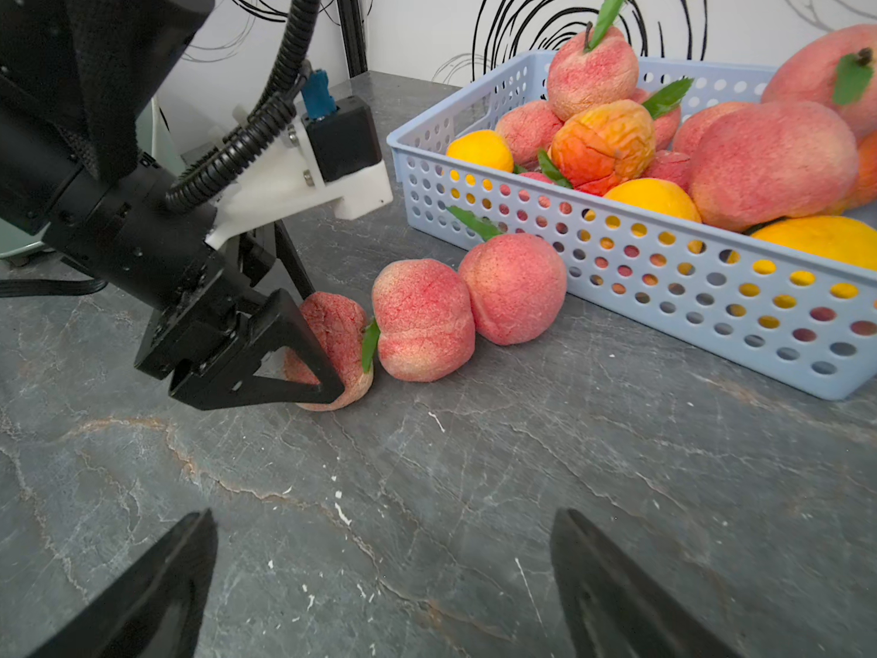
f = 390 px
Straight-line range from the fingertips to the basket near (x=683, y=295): 24 centimeters.
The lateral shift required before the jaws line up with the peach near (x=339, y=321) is 3 centimeters left.
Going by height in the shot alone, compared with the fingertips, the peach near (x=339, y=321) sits higher.
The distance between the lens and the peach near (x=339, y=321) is 25 centimeters.
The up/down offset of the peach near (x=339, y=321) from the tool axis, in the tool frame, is 3 centimeters down.
